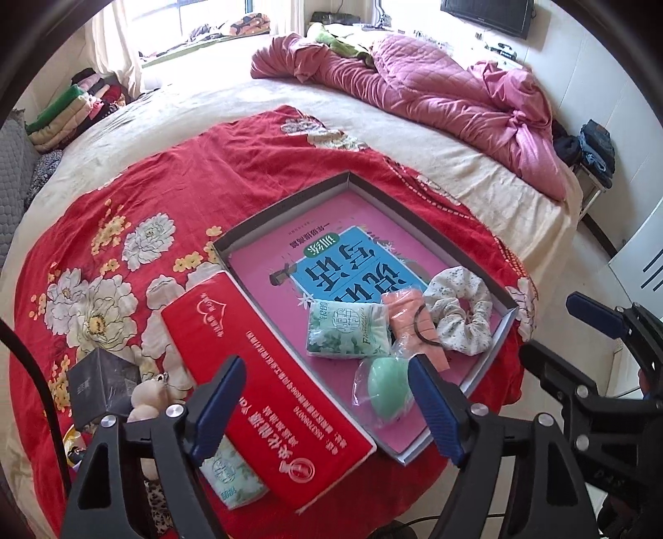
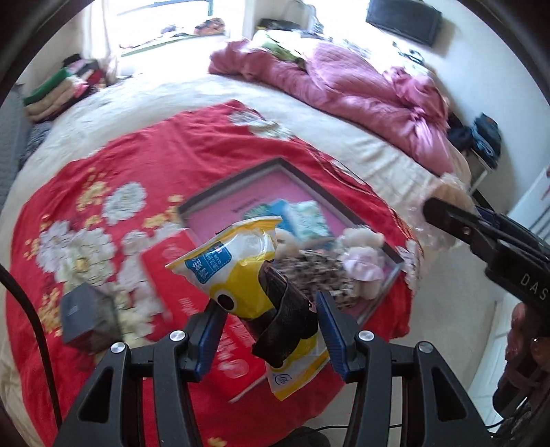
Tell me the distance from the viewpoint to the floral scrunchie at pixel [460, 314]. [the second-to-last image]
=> 24 cm
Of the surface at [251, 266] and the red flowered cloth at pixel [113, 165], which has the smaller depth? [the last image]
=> the surface at [251, 266]
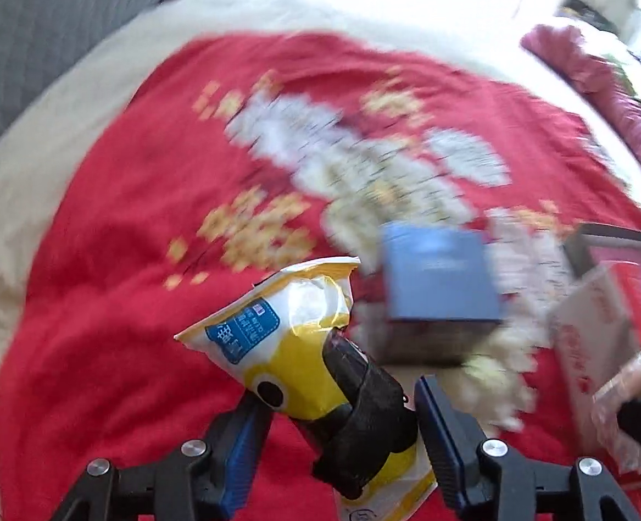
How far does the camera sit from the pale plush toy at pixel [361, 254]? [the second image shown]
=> 26 cm
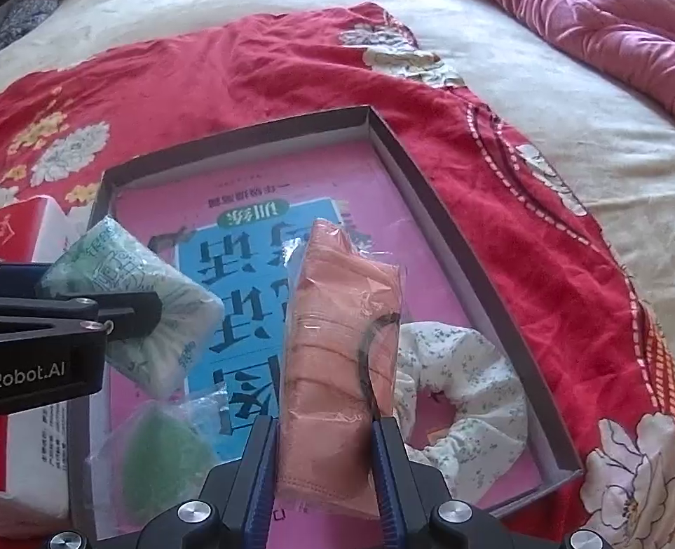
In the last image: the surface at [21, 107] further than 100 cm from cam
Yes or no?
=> no
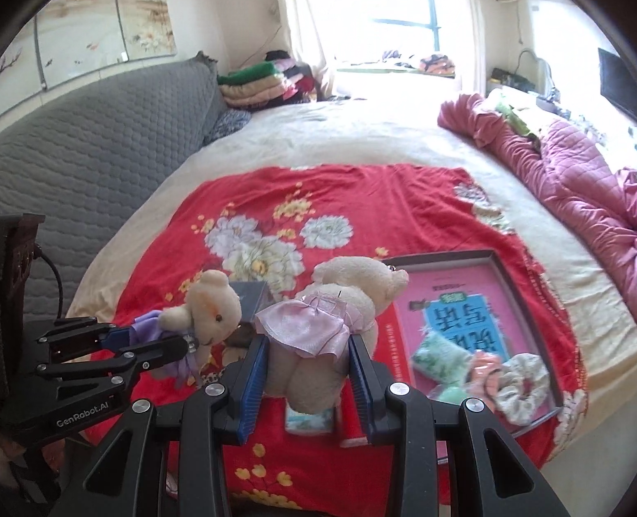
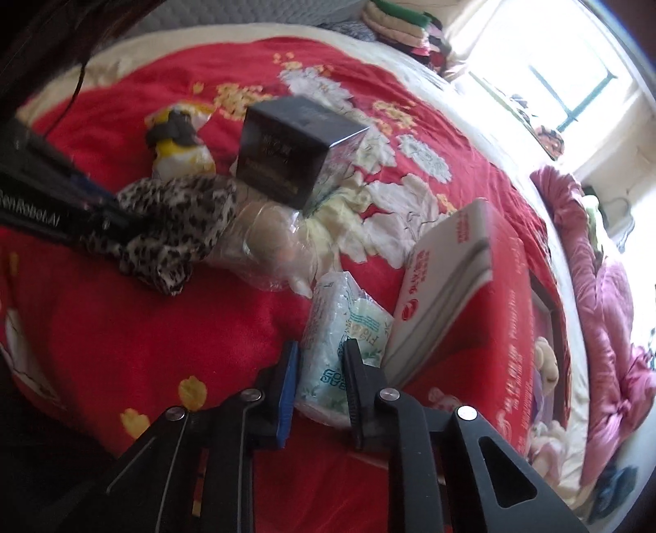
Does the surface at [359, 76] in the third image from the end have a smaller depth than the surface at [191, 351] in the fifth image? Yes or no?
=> no
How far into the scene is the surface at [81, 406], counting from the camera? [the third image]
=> 17 cm
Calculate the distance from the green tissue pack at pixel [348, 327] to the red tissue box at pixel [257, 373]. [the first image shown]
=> 10 cm
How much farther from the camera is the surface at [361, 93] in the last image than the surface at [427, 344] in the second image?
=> 31 cm
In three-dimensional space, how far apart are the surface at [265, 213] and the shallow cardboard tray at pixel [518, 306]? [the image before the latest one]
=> 56 cm
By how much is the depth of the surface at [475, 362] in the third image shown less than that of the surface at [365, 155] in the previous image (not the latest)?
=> 56 cm
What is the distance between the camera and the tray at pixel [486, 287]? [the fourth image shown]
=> 22 cm
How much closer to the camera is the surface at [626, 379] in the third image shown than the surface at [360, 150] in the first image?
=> 35 cm
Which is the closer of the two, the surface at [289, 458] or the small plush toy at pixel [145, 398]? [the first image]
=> the surface at [289, 458]
